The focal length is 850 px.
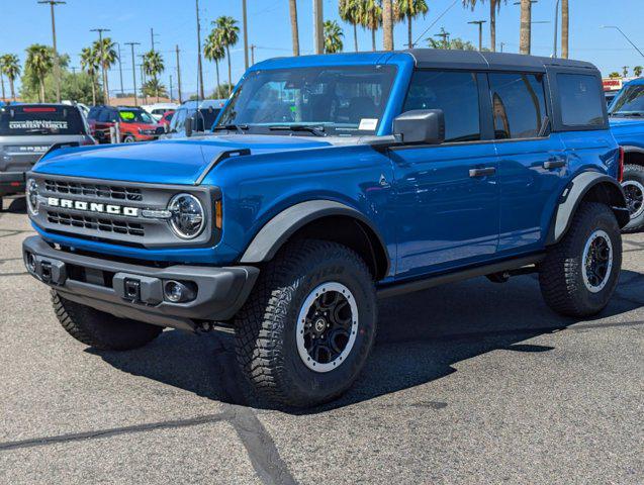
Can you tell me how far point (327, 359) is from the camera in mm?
4609

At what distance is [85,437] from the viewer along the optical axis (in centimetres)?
418

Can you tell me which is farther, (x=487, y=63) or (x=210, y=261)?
(x=487, y=63)

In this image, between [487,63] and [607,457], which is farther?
[487,63]

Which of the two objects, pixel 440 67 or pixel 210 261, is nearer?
pixel 210 261

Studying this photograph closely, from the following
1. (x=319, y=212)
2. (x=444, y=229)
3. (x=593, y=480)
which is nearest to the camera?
(x=593, y=480)

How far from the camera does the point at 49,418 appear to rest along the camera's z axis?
4438 millimetres

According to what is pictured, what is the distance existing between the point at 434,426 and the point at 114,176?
2068 mm

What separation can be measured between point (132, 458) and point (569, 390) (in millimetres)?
2458

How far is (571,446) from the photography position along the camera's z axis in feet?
13.2

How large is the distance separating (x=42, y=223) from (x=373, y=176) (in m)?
1.93

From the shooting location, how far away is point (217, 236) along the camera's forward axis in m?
4.09

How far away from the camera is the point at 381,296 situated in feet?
16.5

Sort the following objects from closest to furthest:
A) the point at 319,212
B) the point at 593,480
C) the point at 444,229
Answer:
the point at 593,480 < the point at 319,212 < the point at 444,229

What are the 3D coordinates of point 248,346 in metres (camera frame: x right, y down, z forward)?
(-0.38, 0.53, 4.35)

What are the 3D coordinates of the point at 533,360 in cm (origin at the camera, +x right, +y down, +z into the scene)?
(135, 75, 545)

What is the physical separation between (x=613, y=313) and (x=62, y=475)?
4.61m

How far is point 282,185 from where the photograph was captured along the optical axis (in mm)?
4340

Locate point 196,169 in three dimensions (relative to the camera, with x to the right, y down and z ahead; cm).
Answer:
(-61, -36, 413)

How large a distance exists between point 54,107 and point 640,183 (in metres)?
9.59

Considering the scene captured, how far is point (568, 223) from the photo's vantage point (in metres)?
6.15

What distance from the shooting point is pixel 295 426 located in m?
4.34

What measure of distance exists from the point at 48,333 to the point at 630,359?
4038 mm
